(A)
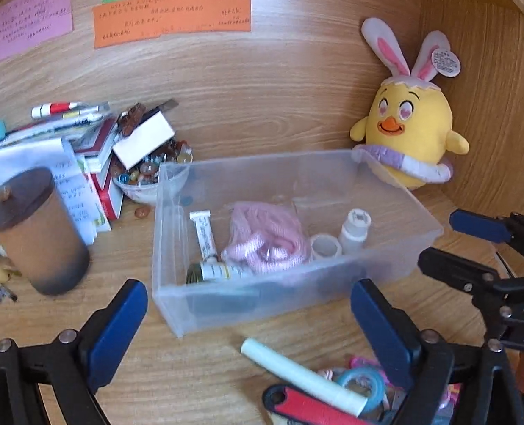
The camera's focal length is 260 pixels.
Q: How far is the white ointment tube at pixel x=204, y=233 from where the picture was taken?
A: 281 mm.
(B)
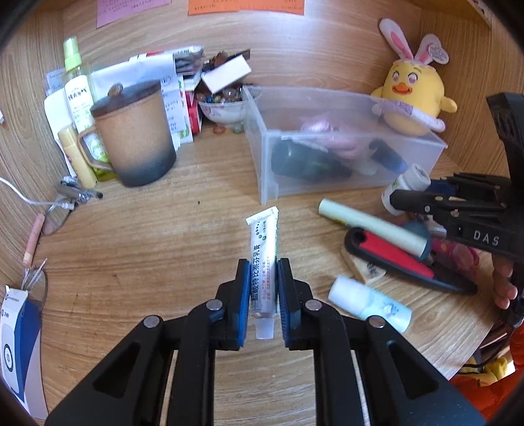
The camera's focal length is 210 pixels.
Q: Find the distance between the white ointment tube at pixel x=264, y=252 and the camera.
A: 117 mm.
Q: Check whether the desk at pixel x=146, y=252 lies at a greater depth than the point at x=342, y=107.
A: No.
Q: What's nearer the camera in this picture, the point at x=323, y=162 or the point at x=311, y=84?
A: The point at x=323, y=162.
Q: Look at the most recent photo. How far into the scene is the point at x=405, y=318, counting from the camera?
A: 112 mm.
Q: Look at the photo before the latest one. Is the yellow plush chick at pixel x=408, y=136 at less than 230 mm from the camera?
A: No.
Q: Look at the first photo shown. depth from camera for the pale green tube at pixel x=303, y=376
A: 158 mm.
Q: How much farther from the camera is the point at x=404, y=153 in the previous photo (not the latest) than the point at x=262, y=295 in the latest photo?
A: 217 mm.
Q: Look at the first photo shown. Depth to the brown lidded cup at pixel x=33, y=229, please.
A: 159 mm.
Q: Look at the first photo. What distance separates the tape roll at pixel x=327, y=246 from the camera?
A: 257 mm.
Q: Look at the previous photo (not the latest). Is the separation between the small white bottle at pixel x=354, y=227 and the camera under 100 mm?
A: No.
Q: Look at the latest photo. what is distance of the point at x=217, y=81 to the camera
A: 264 mm.
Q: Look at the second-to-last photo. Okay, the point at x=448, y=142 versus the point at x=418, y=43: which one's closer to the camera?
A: The point at x=448, y=142.
